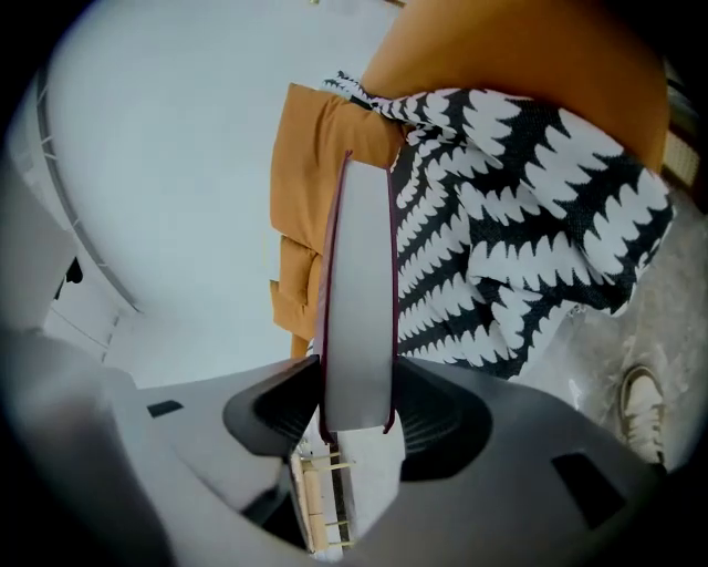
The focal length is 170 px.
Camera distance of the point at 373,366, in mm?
About 90 millimetres from the camera.
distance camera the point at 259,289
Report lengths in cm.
Looks like 118 centimetres.
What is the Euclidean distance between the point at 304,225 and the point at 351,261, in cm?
I'd say 57 centimetres.
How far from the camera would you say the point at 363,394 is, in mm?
The point at 363,394 sits about 84 millimetres away.
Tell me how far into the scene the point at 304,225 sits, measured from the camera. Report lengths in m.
Close to 0.61 metres.
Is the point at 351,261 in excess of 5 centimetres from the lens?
Yes
